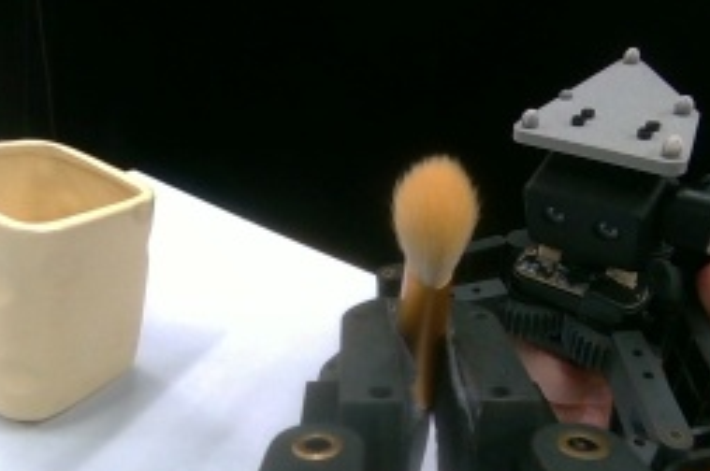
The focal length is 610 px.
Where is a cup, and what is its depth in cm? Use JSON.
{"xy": [29, 276], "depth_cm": 24.6}
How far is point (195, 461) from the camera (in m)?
0.305
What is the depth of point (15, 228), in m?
0.235
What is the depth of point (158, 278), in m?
0.436
